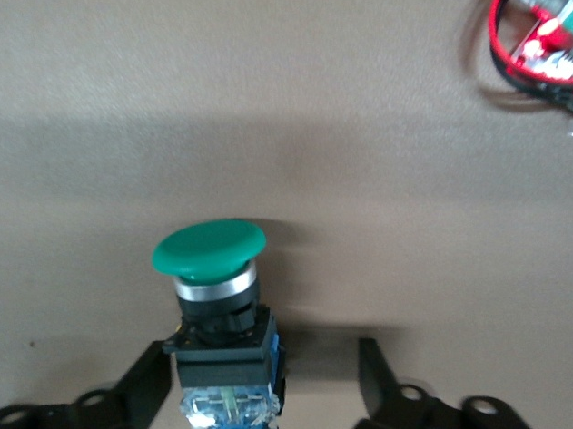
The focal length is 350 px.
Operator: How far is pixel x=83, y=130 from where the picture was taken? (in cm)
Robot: 13.2 cm
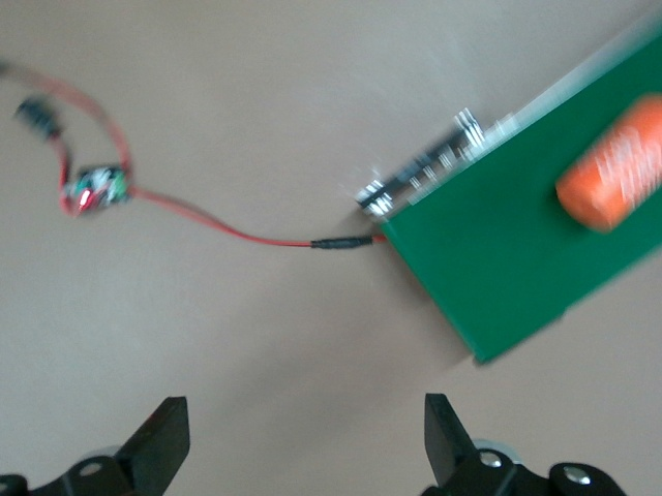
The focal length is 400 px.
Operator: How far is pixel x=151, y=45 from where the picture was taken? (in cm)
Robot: 37.6 cm
